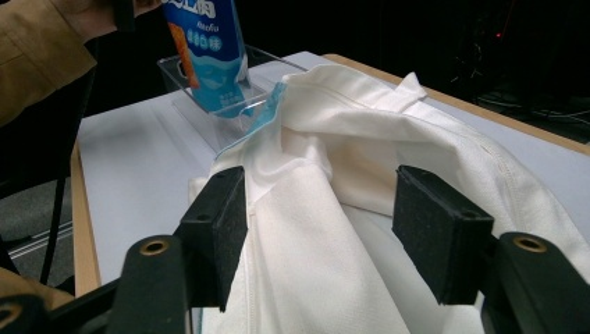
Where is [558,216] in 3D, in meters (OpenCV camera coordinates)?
(0.146, 0.027, 0.166)

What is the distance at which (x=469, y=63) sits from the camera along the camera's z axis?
5.446 ft

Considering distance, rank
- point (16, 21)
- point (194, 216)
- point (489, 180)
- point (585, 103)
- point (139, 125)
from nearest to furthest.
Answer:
point (194, 216), point (489, 180), point (16, 21), point (139, 125), point (585, 103)

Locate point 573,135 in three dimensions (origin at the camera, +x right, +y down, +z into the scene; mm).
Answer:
(1326, -147, 1426)

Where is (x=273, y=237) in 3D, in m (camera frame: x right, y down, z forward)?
(-0.013, 0.045, 0.194)

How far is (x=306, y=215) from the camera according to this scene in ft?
0.64

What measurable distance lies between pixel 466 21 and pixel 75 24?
1.66m

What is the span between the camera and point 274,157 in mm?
266

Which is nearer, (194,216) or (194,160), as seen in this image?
(194,216)

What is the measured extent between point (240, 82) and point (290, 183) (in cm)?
20.0

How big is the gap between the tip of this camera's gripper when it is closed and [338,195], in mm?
214

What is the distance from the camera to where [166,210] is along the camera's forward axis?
346mm

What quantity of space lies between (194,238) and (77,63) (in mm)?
447

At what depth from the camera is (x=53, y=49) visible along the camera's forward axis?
372 millimetres

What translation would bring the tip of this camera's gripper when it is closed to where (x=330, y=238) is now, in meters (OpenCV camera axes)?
(0.013, 0.036, 0.068)

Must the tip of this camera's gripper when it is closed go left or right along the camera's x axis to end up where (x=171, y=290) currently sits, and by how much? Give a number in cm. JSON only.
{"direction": "left", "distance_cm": 3.0}

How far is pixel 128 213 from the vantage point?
1.142 feet

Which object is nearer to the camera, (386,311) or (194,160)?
(386,311)

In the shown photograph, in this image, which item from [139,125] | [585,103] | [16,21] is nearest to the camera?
[16,21]

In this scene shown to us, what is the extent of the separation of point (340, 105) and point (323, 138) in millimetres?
34

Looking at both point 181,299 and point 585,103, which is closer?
point 181,299

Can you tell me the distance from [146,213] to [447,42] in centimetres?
161.0

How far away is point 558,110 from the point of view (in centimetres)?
158.6

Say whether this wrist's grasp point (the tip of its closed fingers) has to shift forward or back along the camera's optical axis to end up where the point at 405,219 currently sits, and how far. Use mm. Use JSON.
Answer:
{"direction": "back", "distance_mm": 18}

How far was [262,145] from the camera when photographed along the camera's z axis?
0.26 meters

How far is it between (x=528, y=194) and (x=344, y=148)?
16.3 centimetres

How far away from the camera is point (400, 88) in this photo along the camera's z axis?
25.1 cm
